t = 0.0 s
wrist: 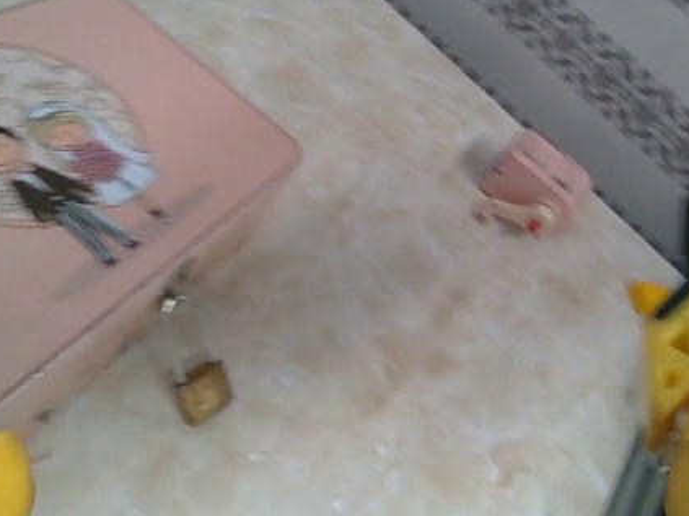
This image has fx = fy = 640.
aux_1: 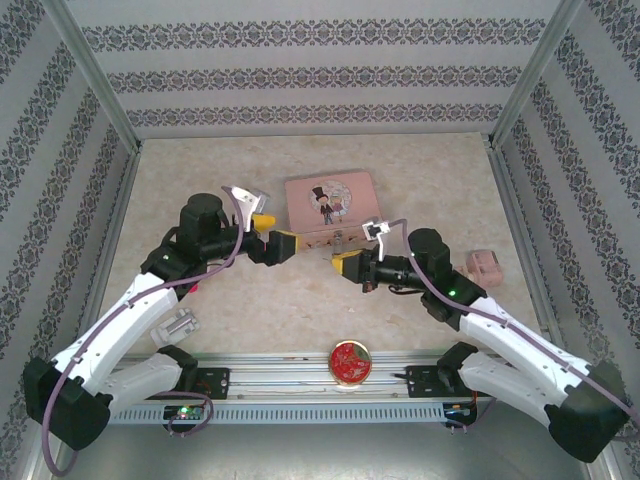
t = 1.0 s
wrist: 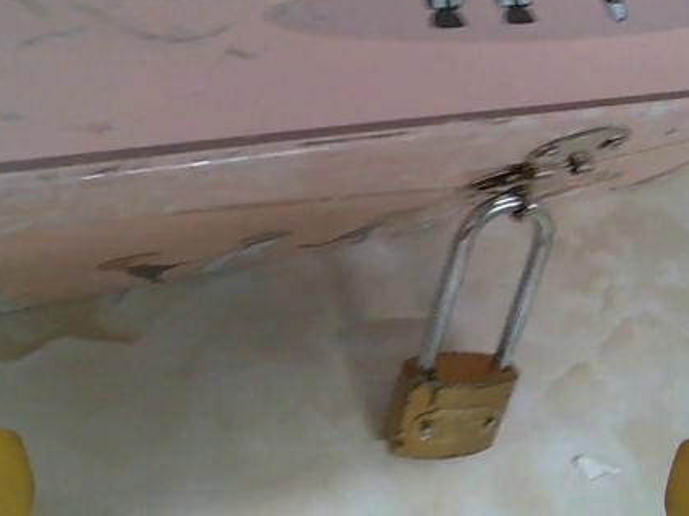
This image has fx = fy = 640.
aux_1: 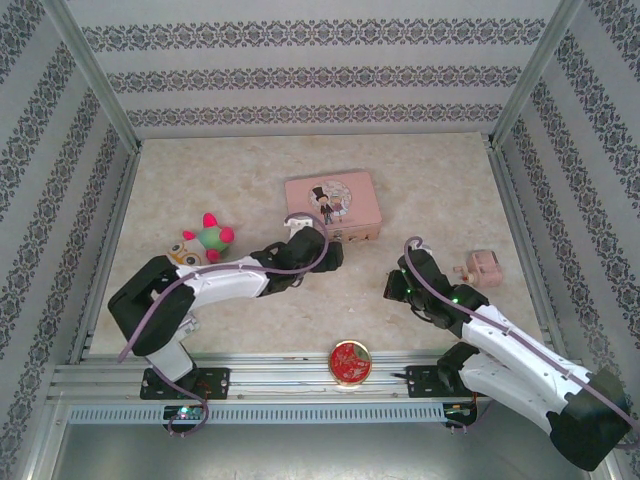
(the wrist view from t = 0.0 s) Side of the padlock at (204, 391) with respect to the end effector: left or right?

Left.

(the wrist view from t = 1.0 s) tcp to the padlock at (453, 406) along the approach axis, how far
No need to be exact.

About 0.05 meters.

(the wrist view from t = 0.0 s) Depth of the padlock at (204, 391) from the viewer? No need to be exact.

About 0.35 meters.

